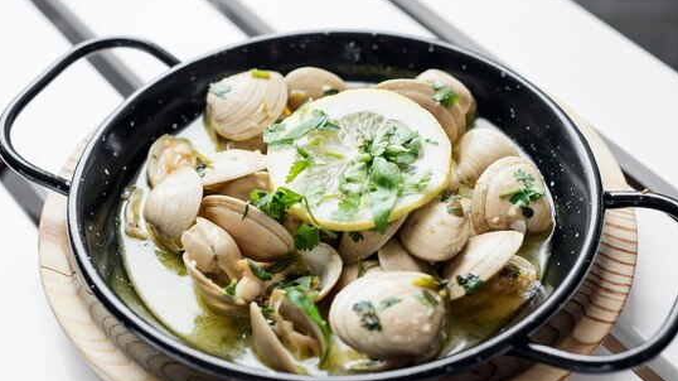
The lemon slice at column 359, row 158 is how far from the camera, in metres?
About 0.55 metres.
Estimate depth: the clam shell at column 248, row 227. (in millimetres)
About 534 millimetres.
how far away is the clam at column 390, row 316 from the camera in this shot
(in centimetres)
About 49 centimetres.
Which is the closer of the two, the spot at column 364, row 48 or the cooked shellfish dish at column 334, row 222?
The cooked shellfish dish at column 334, row 222.
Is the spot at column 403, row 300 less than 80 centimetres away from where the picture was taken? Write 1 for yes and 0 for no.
1
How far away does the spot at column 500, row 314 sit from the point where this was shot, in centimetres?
About 53 centimetres.
